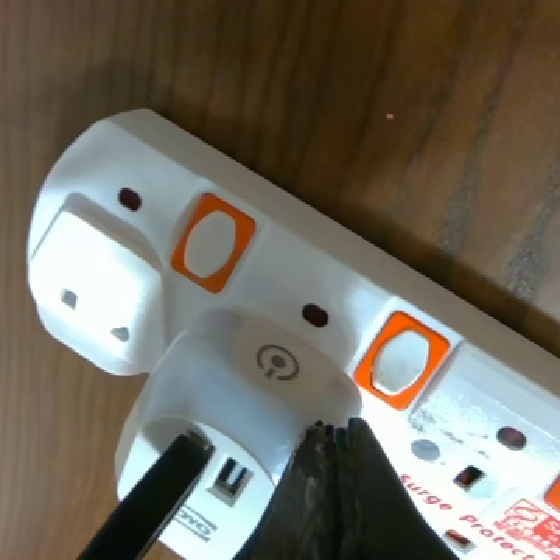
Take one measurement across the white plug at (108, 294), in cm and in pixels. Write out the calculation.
Real size: about 4.4 cm
Edges: (37, 246), (160, 330)
Size in the image = sqrt((160 - 37)^2 + (330 - 246)^2) = 149 px
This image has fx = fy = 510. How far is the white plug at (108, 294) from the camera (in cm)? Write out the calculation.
Depth = focal length * real size / size in the image = 510 * 4.4 / 149 = 15.1 cm
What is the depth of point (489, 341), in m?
0.124
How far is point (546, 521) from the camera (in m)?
0.126
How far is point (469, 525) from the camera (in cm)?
13.7
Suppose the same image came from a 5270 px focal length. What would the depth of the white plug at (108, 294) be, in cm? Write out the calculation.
Depth = focal length * real size / size in the image = 5270 * 4.4 / 149 = 155.6 cm
